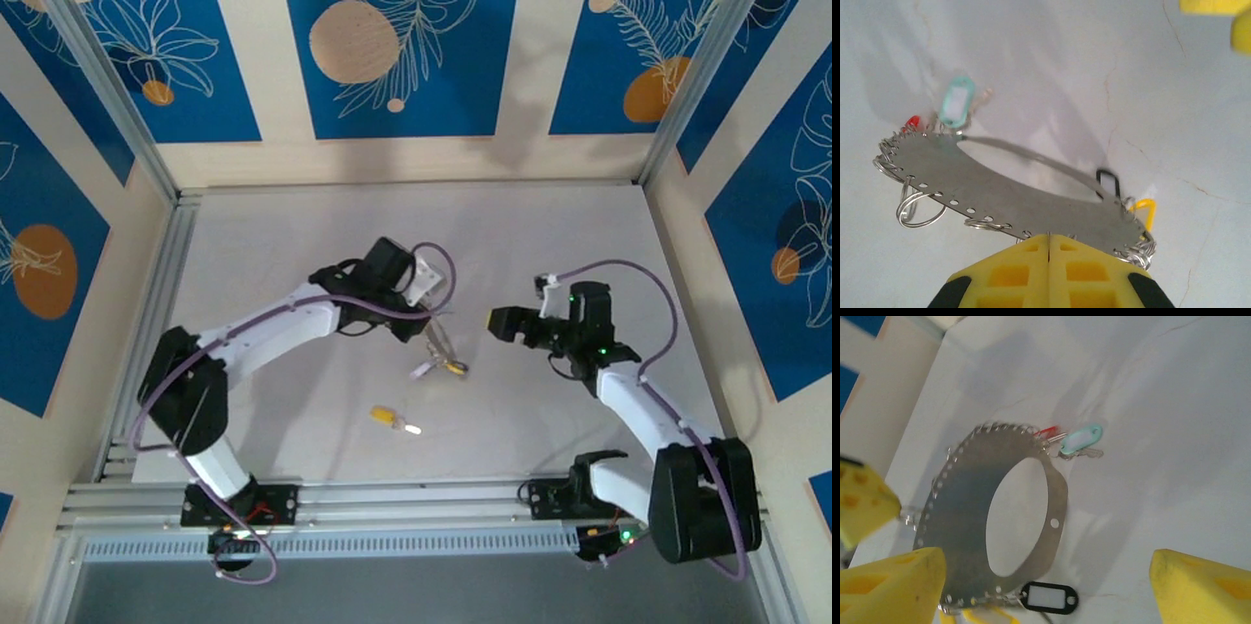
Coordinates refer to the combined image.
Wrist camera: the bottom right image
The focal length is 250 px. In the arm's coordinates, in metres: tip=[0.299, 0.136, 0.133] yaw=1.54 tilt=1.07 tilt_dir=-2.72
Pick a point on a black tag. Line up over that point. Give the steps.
Black tag: pixel (1048, 598)
Going straight down, the gripper lands at: (1153, 574)
Offset right in the picture ≈ -0.088 m
Offset up in the picture ≈ -0.018 m
Picture right, in the arm's axes = (cos(yaw), sin(yaw)) = (cos(1.54), sin(1.54)) = (0.031, 1.000)
Picture up, in the arm's axes = (-sin(yaw), cos(yaw)) = (-1.000, 0.031)
Move = offset right × picture right + offset up × picture up = -0.088 × (0.031, 1.000) + (-0.018) × (-1.000, 0.031) = (0.015, -0.089) m
Goal = tip + move = (0.299, 0.136) + (0.015, -0.089) = (0.314, 0.047) m
Length of the move = √(0.015² + (-0.089)²) = 0.090 m
Lined up to begin with (within 0.02 m)? 0.090 ≥ 0.02, so no
